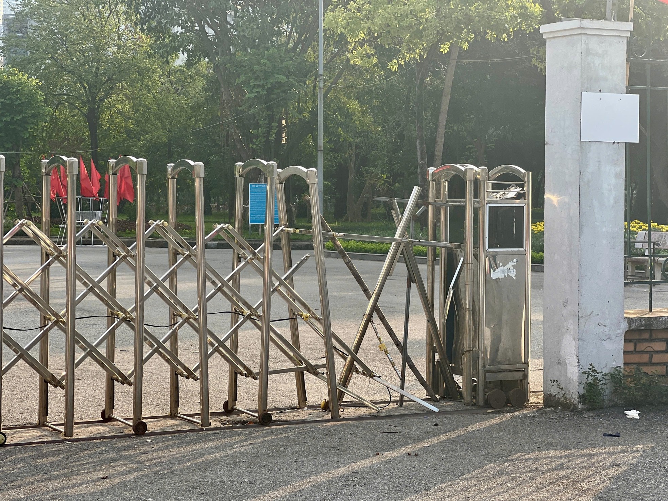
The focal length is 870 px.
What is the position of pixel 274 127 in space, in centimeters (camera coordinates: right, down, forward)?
(-230, -477, 3369)

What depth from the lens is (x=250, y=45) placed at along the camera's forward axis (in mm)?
33126

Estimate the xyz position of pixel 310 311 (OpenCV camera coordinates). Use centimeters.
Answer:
(-16, 41, 588)

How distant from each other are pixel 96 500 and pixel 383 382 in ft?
7.96

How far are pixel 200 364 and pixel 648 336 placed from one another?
10.4ft

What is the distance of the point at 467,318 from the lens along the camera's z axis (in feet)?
19.8

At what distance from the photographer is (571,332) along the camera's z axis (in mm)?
5863

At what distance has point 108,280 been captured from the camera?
580cm

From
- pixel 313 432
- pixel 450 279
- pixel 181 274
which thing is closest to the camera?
pixel 313 432

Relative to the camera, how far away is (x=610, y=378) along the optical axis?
19.4 ft

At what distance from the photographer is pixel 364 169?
153ft

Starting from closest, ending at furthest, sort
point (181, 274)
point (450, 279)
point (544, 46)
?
point (450, 279), point (181, 274), point (544, 46)

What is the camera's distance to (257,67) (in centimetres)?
3142

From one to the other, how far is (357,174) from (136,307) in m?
47.3

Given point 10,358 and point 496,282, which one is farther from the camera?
point 10,358

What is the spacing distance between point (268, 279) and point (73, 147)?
43.2 metres

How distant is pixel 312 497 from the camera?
13.2ft

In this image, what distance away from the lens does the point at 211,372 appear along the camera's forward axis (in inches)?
292

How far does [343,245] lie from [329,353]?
19776mm

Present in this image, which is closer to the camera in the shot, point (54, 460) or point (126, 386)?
point (54, 460)

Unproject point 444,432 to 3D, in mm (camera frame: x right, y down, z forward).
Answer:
(670, 1108, 5269)

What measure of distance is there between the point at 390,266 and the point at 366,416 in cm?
105

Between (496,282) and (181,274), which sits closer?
(496,282)
